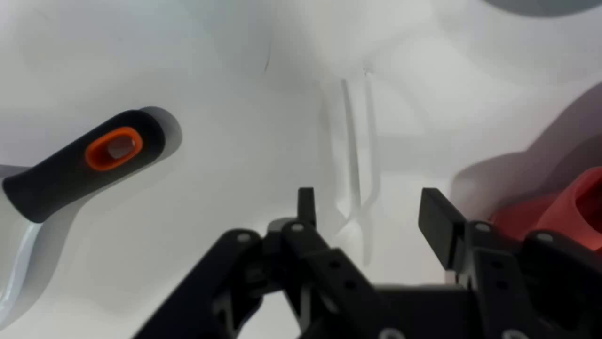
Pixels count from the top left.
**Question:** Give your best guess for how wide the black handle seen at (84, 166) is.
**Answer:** 0.034 meters

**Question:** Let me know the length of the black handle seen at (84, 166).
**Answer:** 0.105 meters

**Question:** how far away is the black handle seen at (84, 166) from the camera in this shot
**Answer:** 0.223 meters

